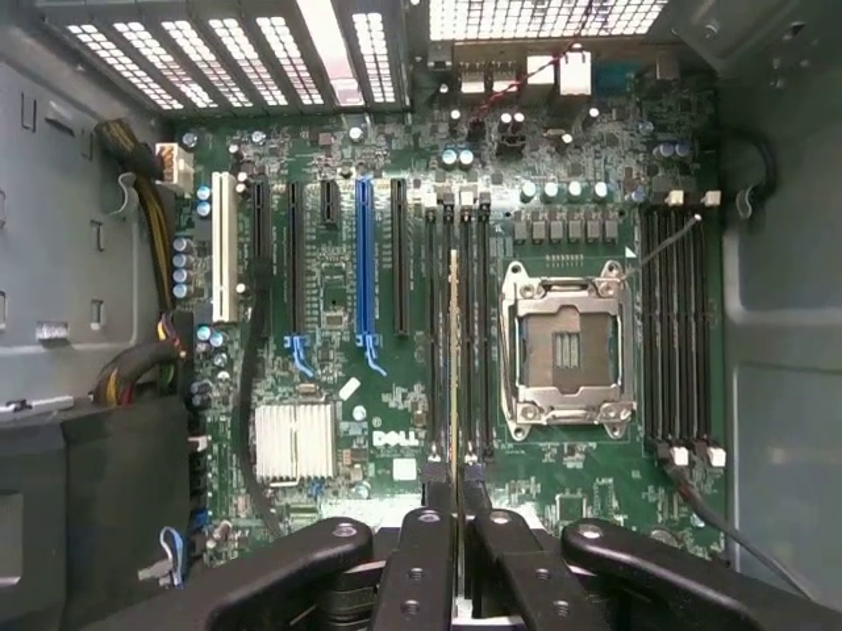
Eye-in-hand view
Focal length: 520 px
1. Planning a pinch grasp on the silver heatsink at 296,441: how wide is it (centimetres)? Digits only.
4.6
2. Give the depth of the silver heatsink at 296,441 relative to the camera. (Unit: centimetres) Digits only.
30.2
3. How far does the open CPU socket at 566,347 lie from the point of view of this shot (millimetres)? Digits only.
302
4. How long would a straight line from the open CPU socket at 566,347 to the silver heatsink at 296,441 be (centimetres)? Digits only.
16.6
